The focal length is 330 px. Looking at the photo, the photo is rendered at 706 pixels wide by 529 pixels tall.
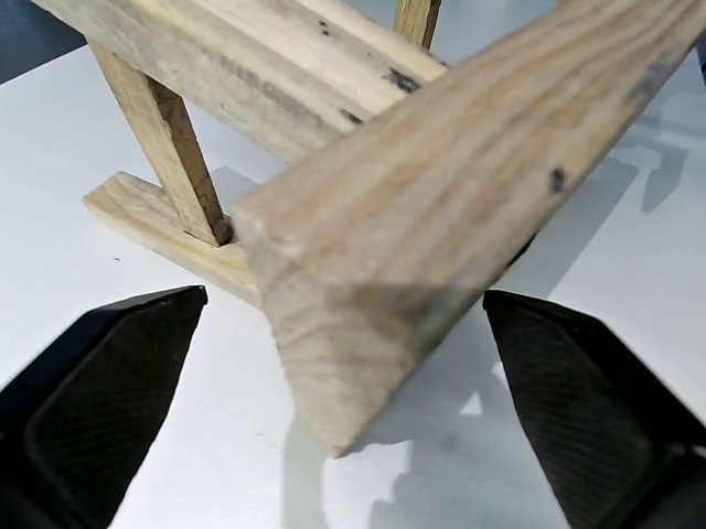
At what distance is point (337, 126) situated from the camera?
79 mm

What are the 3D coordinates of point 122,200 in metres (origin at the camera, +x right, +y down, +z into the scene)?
(-0.152, -0.054, 0.220)

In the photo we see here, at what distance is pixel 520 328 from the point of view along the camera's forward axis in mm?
83

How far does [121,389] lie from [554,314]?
3.56 inches

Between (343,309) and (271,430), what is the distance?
4.50 inches

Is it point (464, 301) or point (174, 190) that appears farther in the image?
point (174, 190)

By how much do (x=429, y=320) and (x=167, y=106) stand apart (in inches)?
5.57

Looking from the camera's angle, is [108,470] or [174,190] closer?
[108,470]

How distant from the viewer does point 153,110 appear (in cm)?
13.7

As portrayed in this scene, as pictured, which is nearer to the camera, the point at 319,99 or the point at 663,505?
the point at 663,505

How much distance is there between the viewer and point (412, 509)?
13.7 centimetres

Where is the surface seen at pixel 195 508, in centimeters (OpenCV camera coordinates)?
(-6.4, 9.1, 13.5)

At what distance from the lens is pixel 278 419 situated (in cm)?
15.6

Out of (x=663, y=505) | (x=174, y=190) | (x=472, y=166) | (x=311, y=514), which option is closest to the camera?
(x=663, y=505)

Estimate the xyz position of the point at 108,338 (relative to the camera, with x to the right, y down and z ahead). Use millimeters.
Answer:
(-47, 11, 64)

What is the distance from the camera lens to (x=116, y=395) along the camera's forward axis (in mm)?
65

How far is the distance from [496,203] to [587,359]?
0.109 feet

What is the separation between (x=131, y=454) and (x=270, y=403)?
93 mm

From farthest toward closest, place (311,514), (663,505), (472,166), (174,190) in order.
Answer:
(174,190), (311,514), (472,166), (663,505)

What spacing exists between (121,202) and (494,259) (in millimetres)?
240

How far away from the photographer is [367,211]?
63 mm

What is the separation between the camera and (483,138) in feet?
0.225

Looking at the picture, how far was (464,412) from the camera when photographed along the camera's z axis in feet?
0.525
